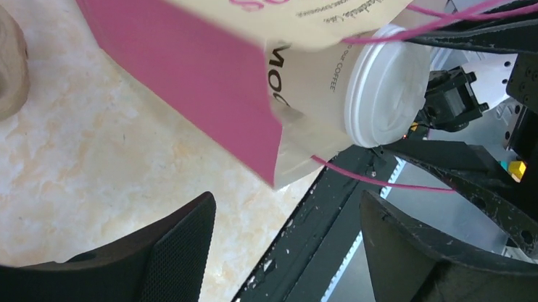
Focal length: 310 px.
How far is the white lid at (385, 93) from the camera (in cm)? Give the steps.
Actual span ≈ 7.2 cm
Opposite edges: (377, 144), (395, 41)
Apparent span = √((395 − 377)² + (144 − 41)²) = 105 px
Depth = focal length × actual span / apparent span = 310 × 7.2 / 105 = 21.3 cm
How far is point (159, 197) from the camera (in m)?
0.368
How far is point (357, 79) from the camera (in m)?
0.200
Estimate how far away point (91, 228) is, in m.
0.333
